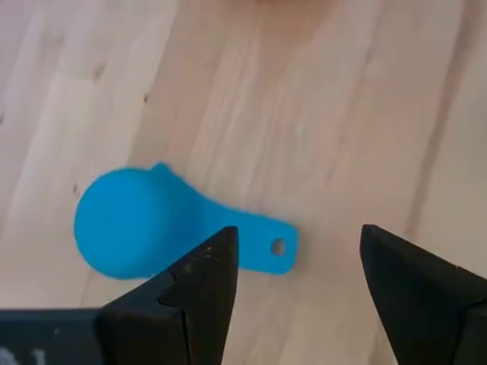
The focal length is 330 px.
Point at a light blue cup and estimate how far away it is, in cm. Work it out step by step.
Pixel: (146, 218)
Endpoints: (74, 222), (266, 217)
Span in pixels = √((266 − 74)² + (222 − 217)²) = 192 px
Physical span ≈ 10.9 cm
Distance = focal length × physical span ÷ span in pixels = 330 × 10.9 ÷ 192 = 18.7 cm
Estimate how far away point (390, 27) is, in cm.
19.8
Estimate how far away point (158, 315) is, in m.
0.05
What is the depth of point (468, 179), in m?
0.18
